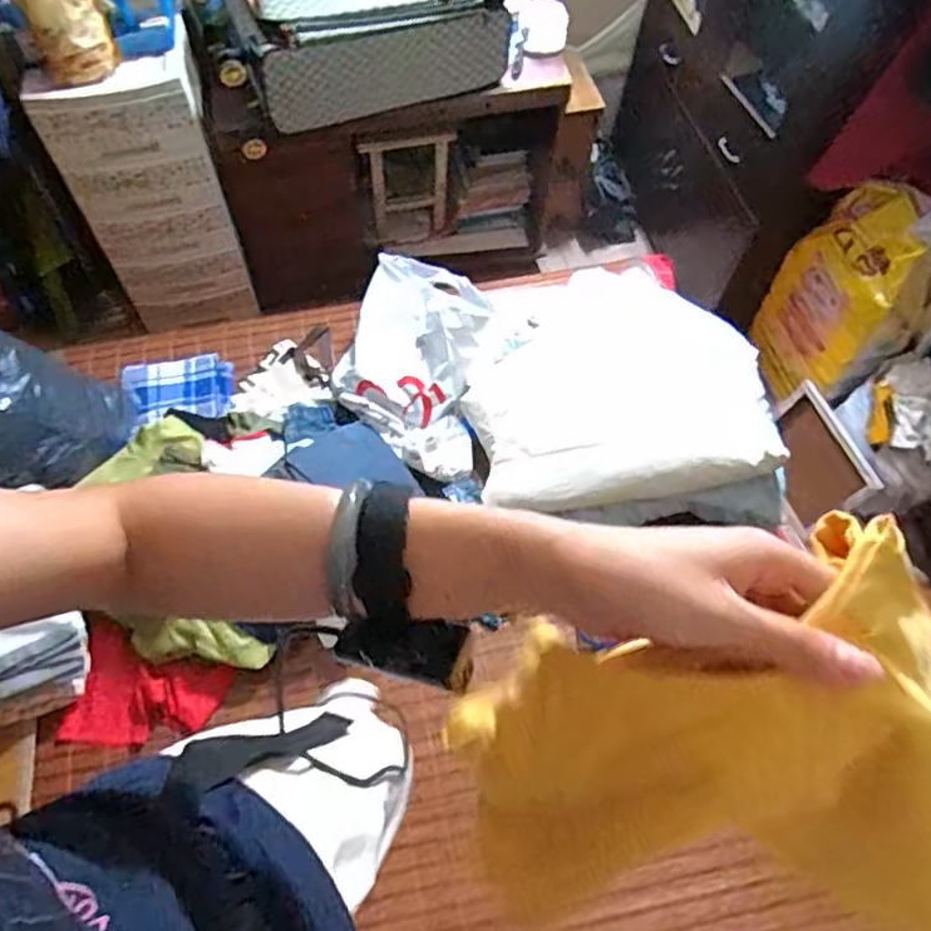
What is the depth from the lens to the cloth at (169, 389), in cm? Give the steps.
Edge pixels: (124, 394), (236, 378)
Real span across the line of sight ~ 25.1 cm
Apparent span = sqrt((236 - 124)**2 + (394 - 378)**2) = 113 px
Focal length ~ 740 px
Distance = focal length * real span / apparent span = 740 * 25.1 / 113 = 164.4 cm
